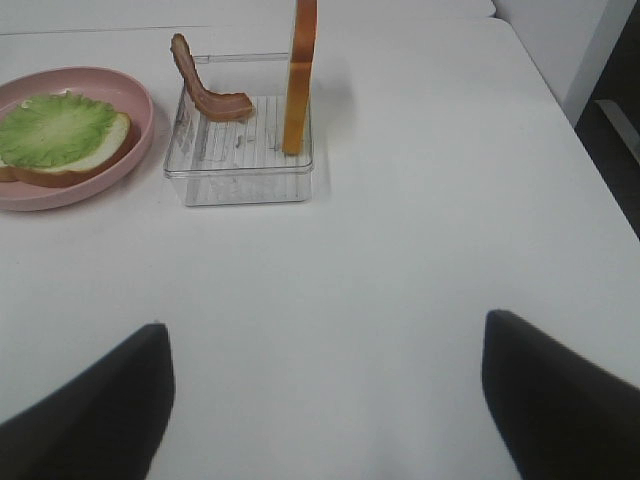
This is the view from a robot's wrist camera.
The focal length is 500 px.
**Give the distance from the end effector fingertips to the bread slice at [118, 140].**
Something like 44.2 cm.

